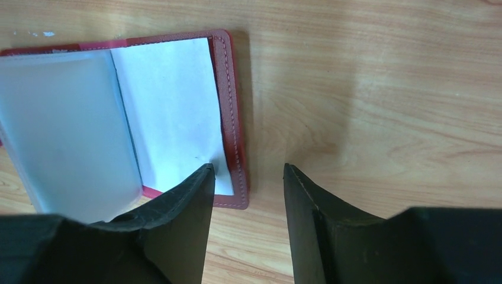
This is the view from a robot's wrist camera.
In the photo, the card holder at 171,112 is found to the left of the gripper.
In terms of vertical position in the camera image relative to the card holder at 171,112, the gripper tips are further down.
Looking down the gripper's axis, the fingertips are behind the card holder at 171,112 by 1.0 in.
